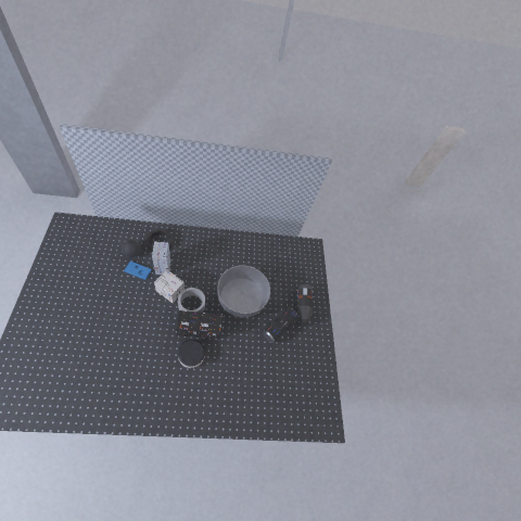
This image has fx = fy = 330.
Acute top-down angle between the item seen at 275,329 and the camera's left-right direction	46°
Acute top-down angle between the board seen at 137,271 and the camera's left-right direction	19°
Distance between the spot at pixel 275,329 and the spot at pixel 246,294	176mm
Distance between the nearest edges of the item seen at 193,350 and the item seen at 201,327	18mm
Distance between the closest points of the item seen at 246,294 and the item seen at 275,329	56mm
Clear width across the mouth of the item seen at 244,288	179mm
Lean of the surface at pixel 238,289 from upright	90°
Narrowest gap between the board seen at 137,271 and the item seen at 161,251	17mm
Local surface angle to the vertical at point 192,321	90°
